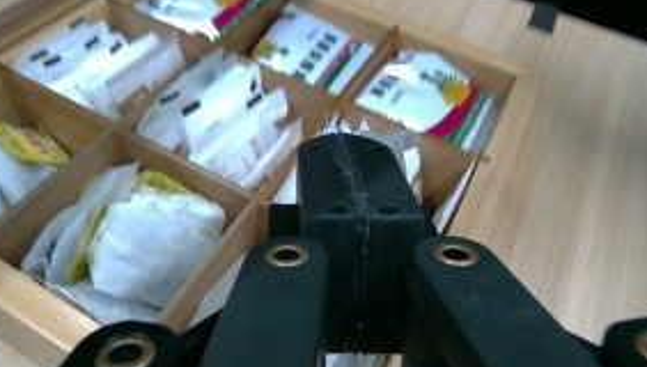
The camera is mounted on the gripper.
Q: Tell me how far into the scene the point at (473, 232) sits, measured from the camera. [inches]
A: 7.4 in from the camera.
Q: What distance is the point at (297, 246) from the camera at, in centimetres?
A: 8.1 cm.
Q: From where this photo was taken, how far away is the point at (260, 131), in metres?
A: About 0.220 m from the camera.
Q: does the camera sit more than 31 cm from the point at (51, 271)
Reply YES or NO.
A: NO.
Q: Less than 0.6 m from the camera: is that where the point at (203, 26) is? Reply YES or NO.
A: YES.
